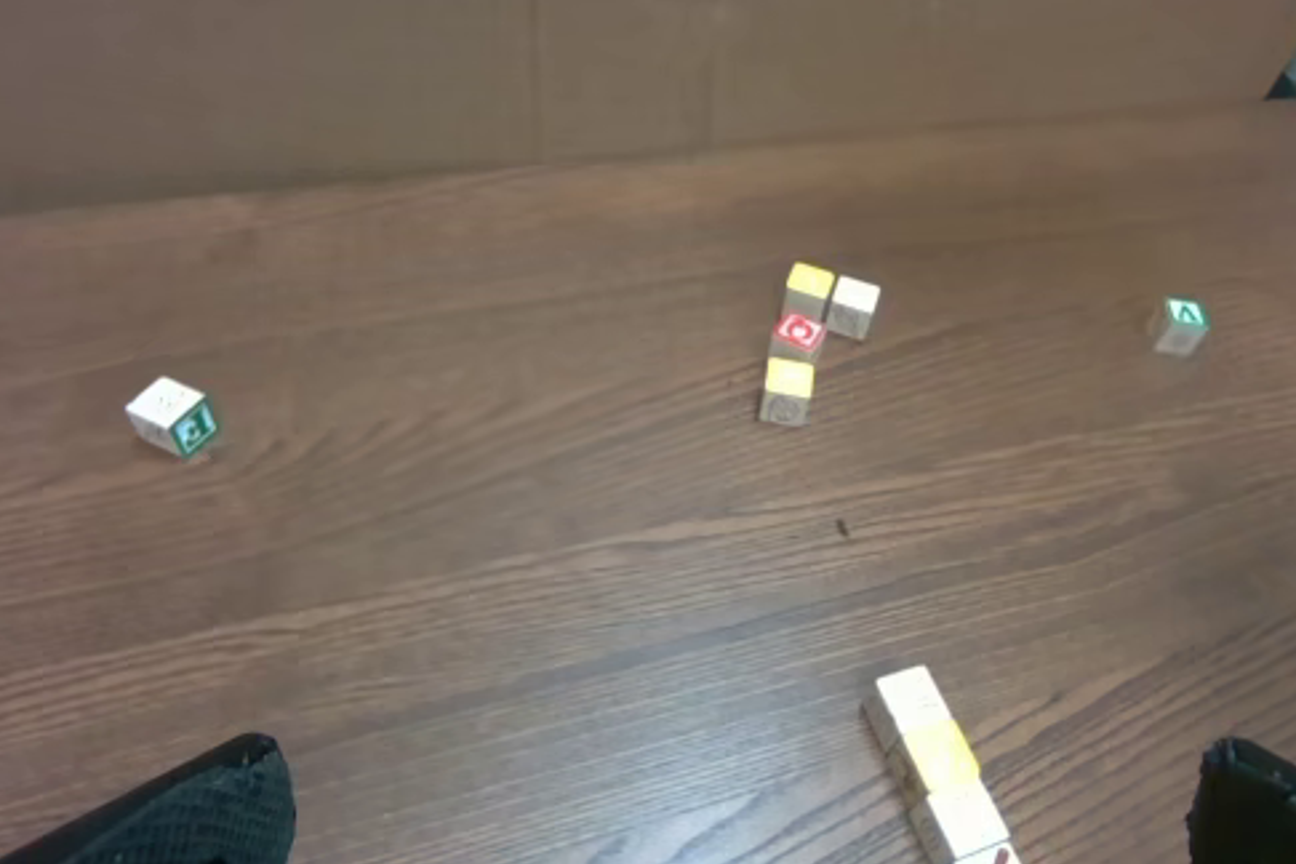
how wide would u say the white-and-green cube seen at (172,412) is
In meters, please.
0.041
depth check: the white-and-green cube seen at (172,412) vs the small wooden block seen at (852,305), which is farther
small wooden block
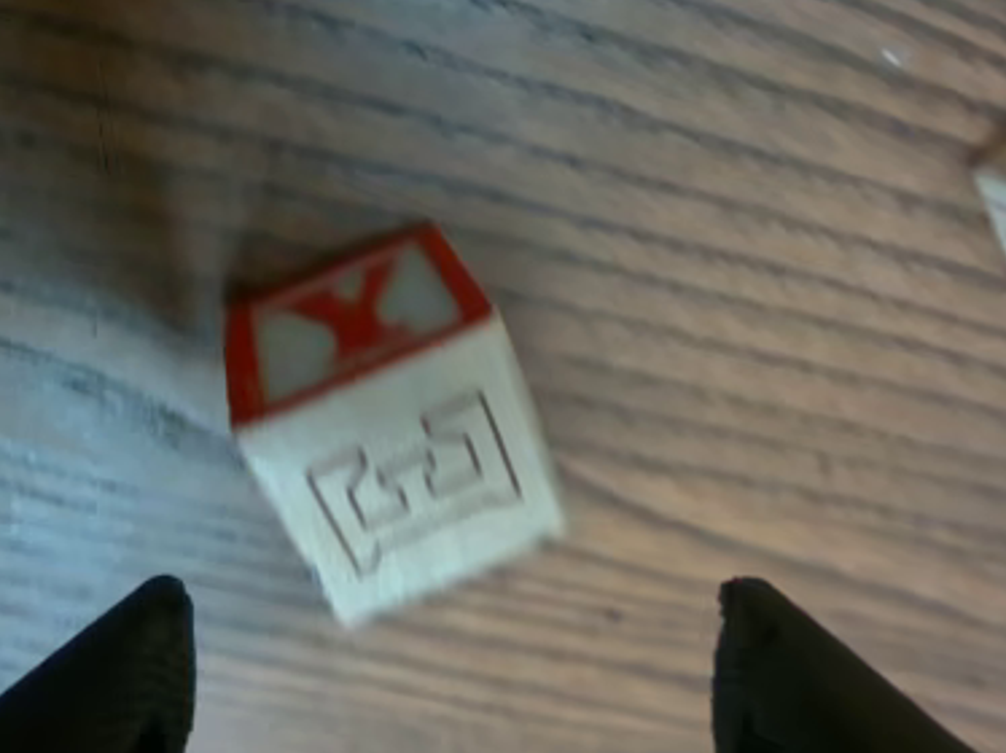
how wide would u say the block seen at (383,412) is
In meters, please.
0.029
